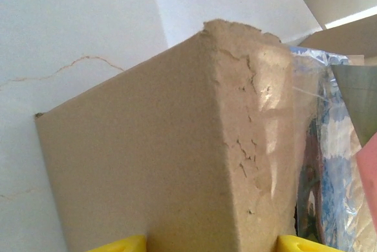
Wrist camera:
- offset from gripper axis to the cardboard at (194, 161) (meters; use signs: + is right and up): [-0.005, 0.041]
